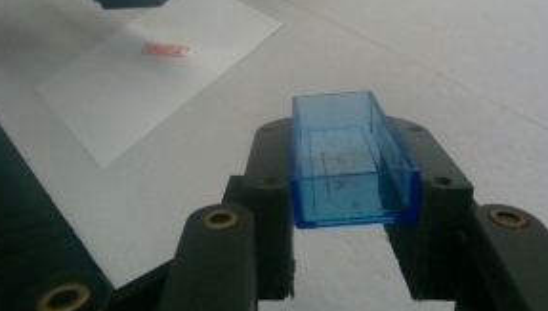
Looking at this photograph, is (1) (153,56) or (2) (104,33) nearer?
(1) (153,56)

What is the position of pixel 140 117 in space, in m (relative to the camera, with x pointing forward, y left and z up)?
(0.262, 0.082, 0.024)

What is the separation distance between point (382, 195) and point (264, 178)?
0.023 metres

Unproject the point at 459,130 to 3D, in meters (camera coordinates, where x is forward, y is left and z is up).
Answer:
(0.210, -0.097, 0.013)

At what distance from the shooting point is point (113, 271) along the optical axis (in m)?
0.209

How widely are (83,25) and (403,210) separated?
0.325 metres

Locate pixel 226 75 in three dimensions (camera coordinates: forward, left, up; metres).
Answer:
(0.267, 0.030, 0.052)

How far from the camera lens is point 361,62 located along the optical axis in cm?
25.0

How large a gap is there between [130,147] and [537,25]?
256mm

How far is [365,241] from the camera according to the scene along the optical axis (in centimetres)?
19.0

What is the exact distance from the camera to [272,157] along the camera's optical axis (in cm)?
9.0

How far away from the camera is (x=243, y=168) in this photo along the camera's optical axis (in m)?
0.226

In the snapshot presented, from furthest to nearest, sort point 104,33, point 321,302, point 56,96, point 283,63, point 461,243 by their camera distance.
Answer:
point 104,33 > point 56,96 > point 283,63 > point 321,302 > point 461,243

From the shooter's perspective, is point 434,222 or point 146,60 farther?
point 146,60

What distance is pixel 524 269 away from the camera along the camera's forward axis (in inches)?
2.26

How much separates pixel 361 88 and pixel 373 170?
0.530 feet

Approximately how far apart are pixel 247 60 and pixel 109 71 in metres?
0.099

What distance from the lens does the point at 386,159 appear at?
86 millimetres

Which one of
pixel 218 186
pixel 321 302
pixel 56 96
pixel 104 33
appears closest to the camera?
pixel 321 302

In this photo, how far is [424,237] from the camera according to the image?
0.251 ft

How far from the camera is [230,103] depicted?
0.832ft

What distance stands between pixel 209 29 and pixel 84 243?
16.2cm

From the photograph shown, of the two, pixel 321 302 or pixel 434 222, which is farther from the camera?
pixel 321 302
